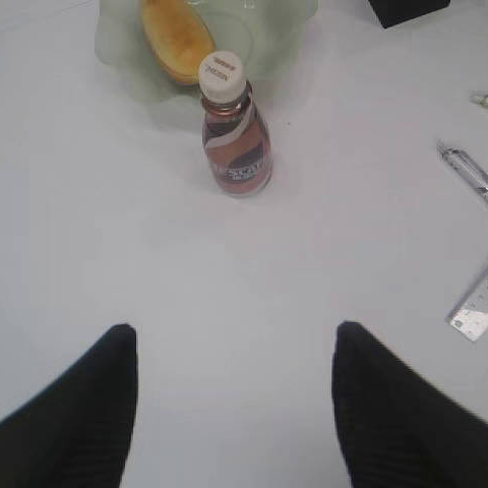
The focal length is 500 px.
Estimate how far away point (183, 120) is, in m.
0.517
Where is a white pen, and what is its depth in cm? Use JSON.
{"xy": [459, 160], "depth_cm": 45.8}
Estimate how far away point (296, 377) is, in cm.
42.6
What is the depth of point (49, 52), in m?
0.568
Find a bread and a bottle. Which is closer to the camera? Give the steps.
Bread: at (178, 36), depth ≈ 47.5 cm
Bottle: at (235, 129), depth ≈ 37.7 cm
Depths: 37.7 < 47.5
Closer to the camera: bottle
